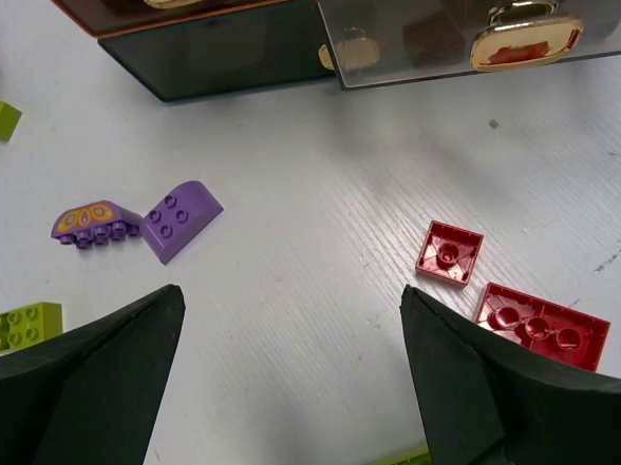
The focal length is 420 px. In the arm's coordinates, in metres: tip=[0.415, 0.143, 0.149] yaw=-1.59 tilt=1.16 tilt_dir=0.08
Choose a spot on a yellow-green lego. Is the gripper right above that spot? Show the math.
Yellow-green lego: pixel (20, 328)
Spot straight below the gripper: (345, 327)
Gap right in the image ≈ -0.252 m
Gap up in the image ≈ -0.001 m
Image right, in the arm's axes = (cos(yaw), sin(yaw)) = (cos(-1.59), sin(-1.59)) = (-0.019, -1.000)
Image up, in the arm's axes = (-sin(yaw), cos(yaw)) = (1.000, -0.019)
Move = gap right × image right + gap up × image up = -0.252 × (-0.019, -1.000) + (-0.001) × (1.000, -0.019) = (0.004, 0.252) m
Goal = tip + move = (0.415, 0.143) + (0.004, 0.252) = (0.419, 0.395) m
Length of the move = √(0.004² + 0.252²) = 0.252 m
Lined up (within 0.02 m)? 0.252 ≥ 0.02, so no
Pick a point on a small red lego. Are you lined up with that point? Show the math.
Small red lego: pixel (569, 336)
Spot straight below the gripper: (345, 327)
Gap right in the image ≈ 0.126 m
Gap up in the image ≈ -0.010 m
Image right, in the arm's axes = (cos(yaw), sin(yaw)) = (cos(-1.59), sin(-1.59)) = (-0.019, -1.000)
Image up, in the arm's axes = (-sin(yaw), cos(yaw)) = (1.000, -0.019)
Move = gap right × image right + gap up × image up = 0.126 × (-0.019, -1.000) + (-0.010) × (1.000, -0.019) = (-0.012, -0.126) m
Goal = tip + move = (0.415, 0.143) + (-0.012, -0.126) = (0.403, 0.017) m
Length of the move = √((-0.012)² + (-0.126)²) = 0.127 m
Lined up (within 0.02 m)? 0.127 ≥ 0.02, so no
